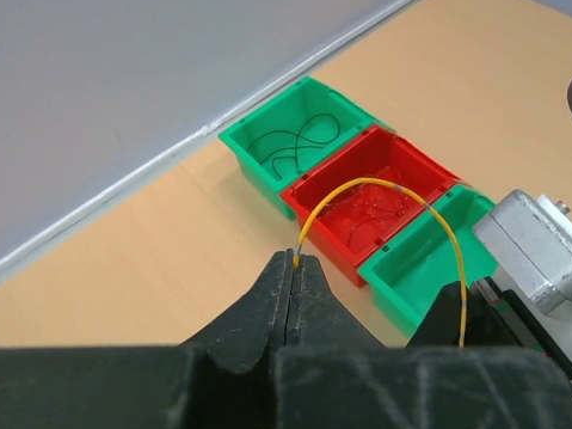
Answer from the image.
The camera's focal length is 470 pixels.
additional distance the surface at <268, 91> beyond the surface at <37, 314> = 154 millimeters
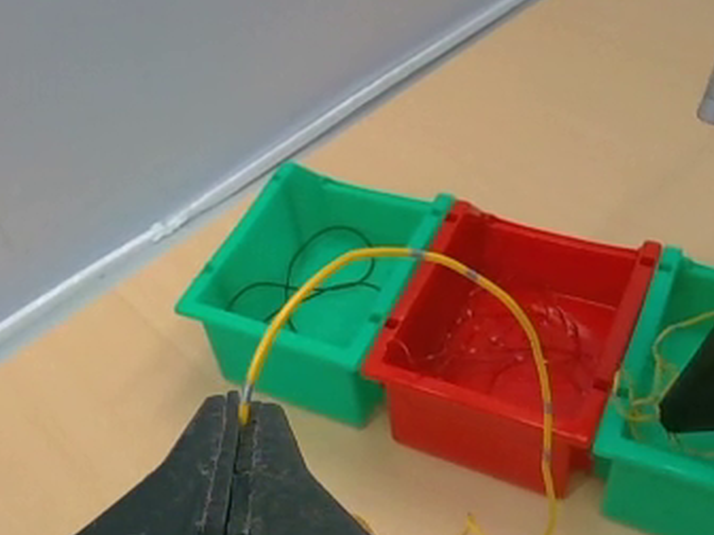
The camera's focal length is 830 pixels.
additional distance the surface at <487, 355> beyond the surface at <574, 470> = 79 millimeters
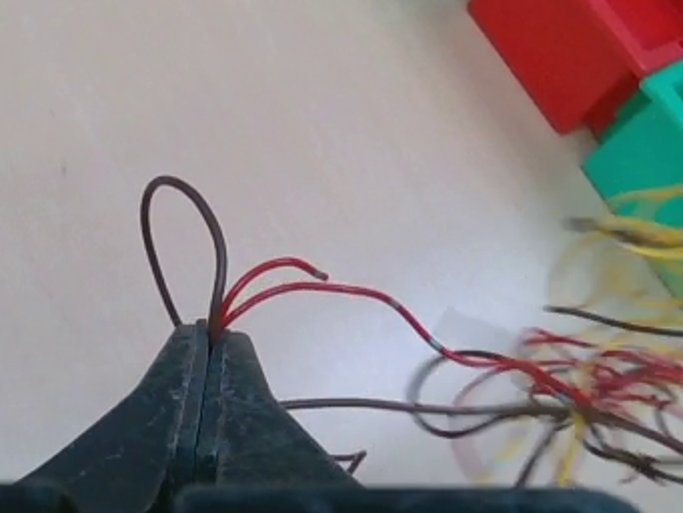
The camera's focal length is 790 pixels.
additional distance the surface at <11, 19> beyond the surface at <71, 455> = 311 millimeters
